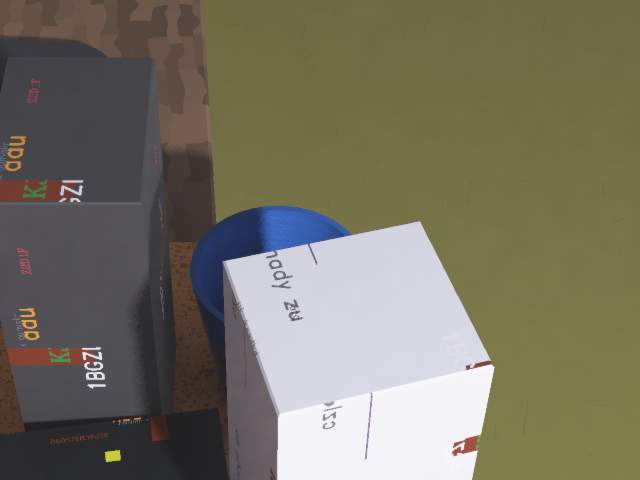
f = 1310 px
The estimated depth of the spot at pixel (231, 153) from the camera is 180.2 cm.
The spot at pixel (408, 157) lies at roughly 180.7 cm from the camera.
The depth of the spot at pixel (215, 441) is 54.2 cm.
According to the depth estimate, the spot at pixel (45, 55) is 79.2 cm from the camera.
